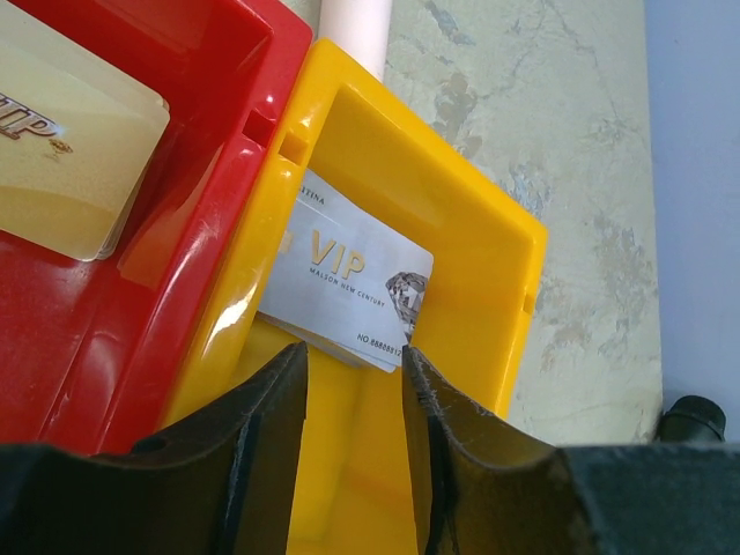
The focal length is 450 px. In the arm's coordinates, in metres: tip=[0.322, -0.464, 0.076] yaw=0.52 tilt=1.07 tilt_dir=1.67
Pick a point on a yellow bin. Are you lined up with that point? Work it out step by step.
Yellow bin: pixel (345, 130)
Spot straight below the gripper: (276, 346)
Error right in the image ≈ -0.010 m (measured parallel to the ground, though from here the point appears right of the landing spot)
Error up in the image ≈ 0.070 m
Image right, in the arm's axes = (cos(yaw), sin(yaw)) = (cos(0.52), sin(0.52)) = (0.868, 0.497)
Image up, in the arm's axes = (-sin(yaw), cos(yaw)) = (-0.497, 0.868)
Move = error right × image right + error up × image up = -0.010 × (0.868, 0.497) + 0.070 × (-0.497, 0.868) = (-0.043, 0.056) m
New position = tip + move = (0.322, -0.464) + (-0.043, 0.056) = (0.279, -0.408) m
Length of the move = √((-0.043)² + 0.056²) = 0.071 m
Lined up (within 0.02 m)? 0.071 ≥ 0.02, so no
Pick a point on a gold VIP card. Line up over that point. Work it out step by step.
Gold VIP card: pixel (83, 126)
Spot straight below the gripper: (276, 346)
Error right in the image ≈ -0.077 m
Error up in the image ≈ 0.066 m
Image right, in the arm's axes = (cos(yaw), sin(yaw)) = (cos(0.52), sin(0.52)) = (0.868, 0.497)
Image up, in the arm's axes = (-sin(yaw), cos(yaw)) = (-0.497, 0.868)
Move = error right × image right + error up × image up = -0.077 × (0.868, 0.497) + 0.066 × (-0.497, 0.868) = (-0.100, 0.019) m
New position = tip + move = (0.322, -0.464) + (-0.100, 0.019) = (0.222, -0.445) m
Length of the move = √((-0.100)² + 0.019²) = 0.102 m
Lined up to begin with (within 0.02 m)? 0.102 ≥ 0.02, so no
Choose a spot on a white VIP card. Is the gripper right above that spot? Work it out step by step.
White VIP card: pixel (348, 278)
Spot straight below the gripper: (276, 346)
Error right in the image ≈ 0.015 m
Error up in the image ≈ 0.028 m
Image right, in the arm's axes = (cos(yaw), sin(yaw)) = (cos(0.52), sin(0.52)) = (0.868, 0.497)
Image up, in the arm's axes = (-sin(yaw), cos(yaw)) = (-0.497, 0.868)
Move = error right × image right + error up × image up = 0.015 × (0.868, 0.497) + 0.028 × (-0.497, 0.868) = (-0.001, 0.032) m
New position = tip + move = (0.322, -0.464) + (-0.001, 0.032) = (0.321, -0.432) m
Length of the move = √((-0.001)² + 0.032²) = 0.032 m
Lined up (within 0.02 m)? 0.032 ≥ 0.02, so no
